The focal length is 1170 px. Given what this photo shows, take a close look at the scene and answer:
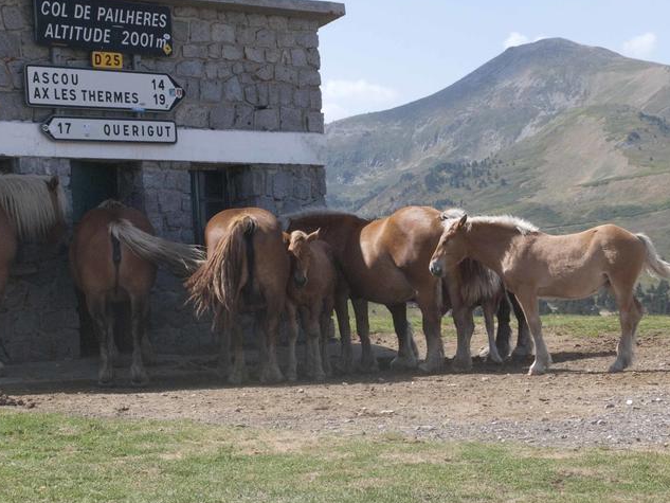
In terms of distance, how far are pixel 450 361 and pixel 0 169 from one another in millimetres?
5524

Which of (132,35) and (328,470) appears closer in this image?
(328,470)

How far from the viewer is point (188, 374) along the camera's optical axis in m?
12.7

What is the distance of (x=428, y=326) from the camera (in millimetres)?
12748

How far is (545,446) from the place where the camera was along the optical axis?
7710 millimetres

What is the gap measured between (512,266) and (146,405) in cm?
420

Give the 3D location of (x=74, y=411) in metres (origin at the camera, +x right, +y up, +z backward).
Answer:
(-2.18, -1.34, -9.85)

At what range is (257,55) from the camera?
14.9 meters

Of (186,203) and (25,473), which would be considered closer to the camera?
(25,473)

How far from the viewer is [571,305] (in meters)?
37.6

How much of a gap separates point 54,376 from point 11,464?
16.2 ft

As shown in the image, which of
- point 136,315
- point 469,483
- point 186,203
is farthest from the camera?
point 186,203

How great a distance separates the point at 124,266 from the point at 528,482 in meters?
6.21

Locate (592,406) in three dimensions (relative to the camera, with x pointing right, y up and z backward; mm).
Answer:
(2056, -1235, -9425)

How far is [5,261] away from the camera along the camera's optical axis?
1220 cm

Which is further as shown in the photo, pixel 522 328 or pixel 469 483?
pixel 522 328

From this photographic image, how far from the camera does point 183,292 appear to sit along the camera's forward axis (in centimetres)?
1428

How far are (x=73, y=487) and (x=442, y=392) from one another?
4.66 meters

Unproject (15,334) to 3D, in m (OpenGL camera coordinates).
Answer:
(-3.53, -0.91, -12.97)

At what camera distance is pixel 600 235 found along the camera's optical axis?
11.8 metres

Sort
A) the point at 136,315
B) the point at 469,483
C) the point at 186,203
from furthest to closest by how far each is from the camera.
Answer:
the point at 186,203, the point at 136,315, the point at 469,483

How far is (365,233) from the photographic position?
1305 centimetres

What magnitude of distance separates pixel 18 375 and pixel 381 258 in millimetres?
4033
